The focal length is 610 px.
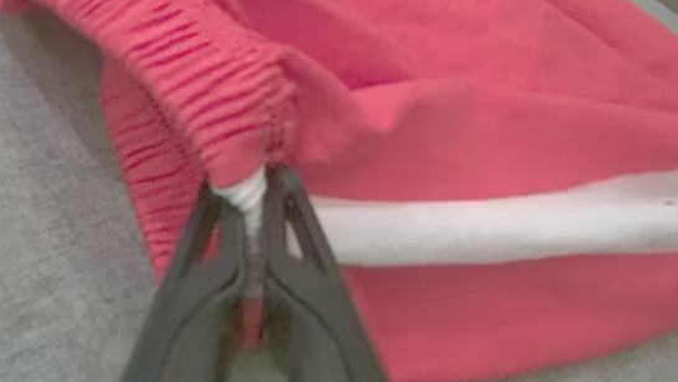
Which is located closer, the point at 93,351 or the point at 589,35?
the point at 93,351

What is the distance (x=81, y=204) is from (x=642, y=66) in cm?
20.5

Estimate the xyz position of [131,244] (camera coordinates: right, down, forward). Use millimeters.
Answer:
(-42, 11, 122)

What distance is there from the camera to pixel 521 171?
0.16 meters

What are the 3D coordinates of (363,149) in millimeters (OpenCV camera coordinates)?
(5, -9, 126)

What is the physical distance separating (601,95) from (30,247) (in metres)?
0.17

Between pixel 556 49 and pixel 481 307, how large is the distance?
0.10m

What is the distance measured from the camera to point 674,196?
0.18 m

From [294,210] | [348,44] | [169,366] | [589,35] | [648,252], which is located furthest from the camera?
[589,35]

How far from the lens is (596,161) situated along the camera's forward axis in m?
0.17

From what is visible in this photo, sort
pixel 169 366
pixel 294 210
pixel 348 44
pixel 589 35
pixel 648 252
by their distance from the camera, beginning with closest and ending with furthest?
pixel 169 366
pixel 294 210
pixel 348 44
pixel 648 252
pixel 589 35

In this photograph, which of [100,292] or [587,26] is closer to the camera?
[100,292]

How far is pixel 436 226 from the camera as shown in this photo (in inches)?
5.26

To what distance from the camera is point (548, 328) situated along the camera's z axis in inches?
6.13

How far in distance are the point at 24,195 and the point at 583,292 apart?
13.4 cm

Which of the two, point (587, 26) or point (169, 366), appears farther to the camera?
point (587, 26)

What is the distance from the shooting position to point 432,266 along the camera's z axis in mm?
140

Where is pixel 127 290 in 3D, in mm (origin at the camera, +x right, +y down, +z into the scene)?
(-41, 19, 115)

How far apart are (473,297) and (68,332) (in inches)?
3.45

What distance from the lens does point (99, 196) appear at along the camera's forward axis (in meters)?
0.12

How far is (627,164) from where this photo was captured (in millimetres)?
178

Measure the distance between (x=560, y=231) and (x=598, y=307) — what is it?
2.7cm

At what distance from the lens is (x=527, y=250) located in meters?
0.15
